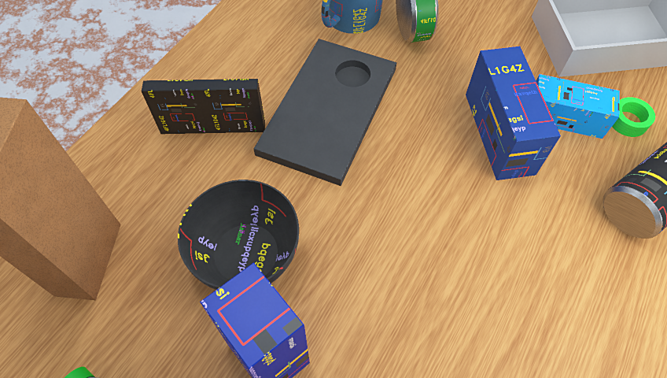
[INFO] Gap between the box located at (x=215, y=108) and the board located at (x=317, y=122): 0.4 centimetres
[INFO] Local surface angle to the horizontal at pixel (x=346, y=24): 87°
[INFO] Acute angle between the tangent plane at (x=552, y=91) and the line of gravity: 90°
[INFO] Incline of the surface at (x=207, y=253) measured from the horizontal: 50°
